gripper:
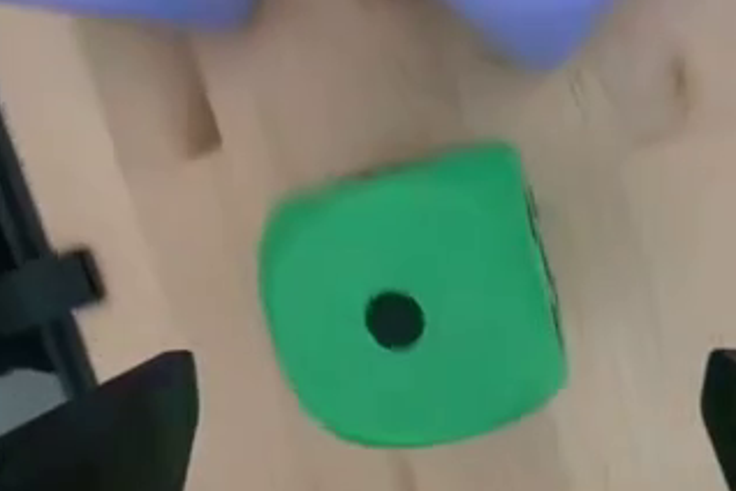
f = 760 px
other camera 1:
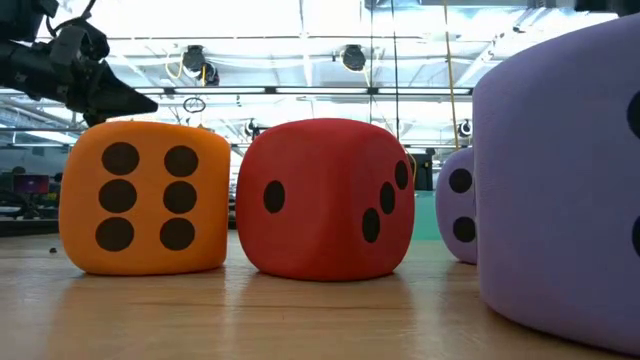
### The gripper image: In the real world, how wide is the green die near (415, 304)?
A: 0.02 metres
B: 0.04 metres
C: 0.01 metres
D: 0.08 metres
D

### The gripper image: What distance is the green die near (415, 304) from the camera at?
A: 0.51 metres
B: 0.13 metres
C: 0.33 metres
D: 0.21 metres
D

